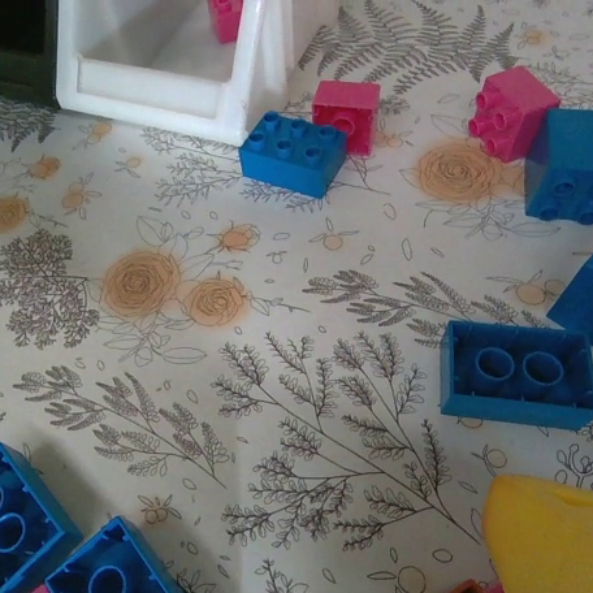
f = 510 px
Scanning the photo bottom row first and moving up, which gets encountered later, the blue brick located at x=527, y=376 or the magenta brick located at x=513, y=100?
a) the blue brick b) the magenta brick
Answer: b
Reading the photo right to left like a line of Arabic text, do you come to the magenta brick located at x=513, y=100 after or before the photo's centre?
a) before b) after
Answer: a
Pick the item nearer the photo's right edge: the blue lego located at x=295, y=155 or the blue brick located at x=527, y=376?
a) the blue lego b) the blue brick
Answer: b
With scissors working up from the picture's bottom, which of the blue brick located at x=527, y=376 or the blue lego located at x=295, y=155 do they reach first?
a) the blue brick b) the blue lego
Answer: a
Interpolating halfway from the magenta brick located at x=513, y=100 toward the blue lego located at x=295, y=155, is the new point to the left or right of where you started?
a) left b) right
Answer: a
